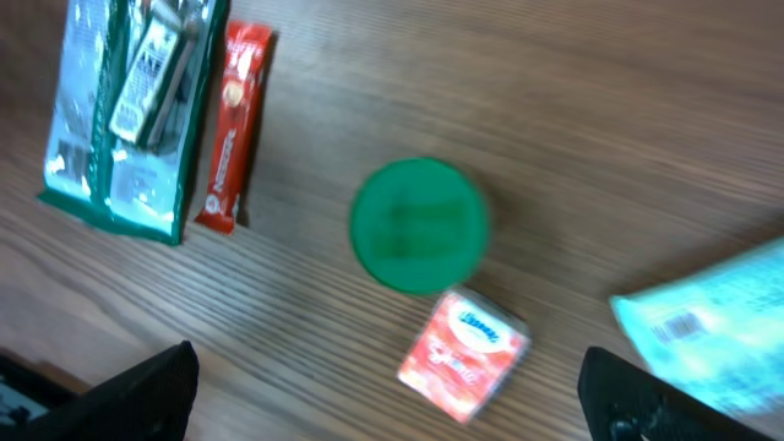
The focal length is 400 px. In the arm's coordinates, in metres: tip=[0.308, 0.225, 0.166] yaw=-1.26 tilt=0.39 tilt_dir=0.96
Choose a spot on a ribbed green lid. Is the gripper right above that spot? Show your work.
Ribbed green lid: pixel (420, 222)
Going straight down, the gripper lands at: (438, 271)
Error right in the image ≈ -0.009 m
Error up in the image ≈ 0.023 m
Image right, in the arm's axes = (cos(yaw), sin(yaw)) = (cos(-1.26), sin(-1.26)) = (0.306, -0.952)
Image up, in the arm's axes = (-sin(yaw), cos(yaw)) = (0.952, 0.306)
Move = error right · image right + error up · image up = -0.009 · (0.306, -0.952) + 0.023 · (0.952, 0.306) = (0.019, 0.016) m
Target = tip + move = (0.308, 0.225) + (0.019, 0.016) = (0.327, 0.241) m
Length of the move = √(0.019² + 0.016²) = 0.025 m
Lined up (within 0.02 m)? 0.025 ≥ 0.02, so no
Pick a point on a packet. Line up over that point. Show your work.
Packet: pixel (472, 344)
Going straight down, the gripper lands at: (438, 271)
Error right in the image ≈ 0.014 m
Error up in the image ≈ -0.060 m
Image right, in the arm's axes = (cos(yaw), sin(yaw)) = (cos(-1.26), sin(-1.26)) = (0.306, -0.952)
Image up, in the arm's axes = (-sin(yaw), cos(yaw)) = (0.952, 0.306)
Move = error right · image right + error up · image up = 0.014 · (0.306, -0.952) + (-0.060) · (0.952, 0.306) = (-0.053, -0.032) m
Target = tip + move = (0.308, 0.225) + (-0.053, -0.032) = (0.255, 0.193) m
Length of the move = √((-0.053)² + (-0.032)²) = 0.062 m
Already lined up (within 0.02 m)? 0.062 ≥ 0.02, so no
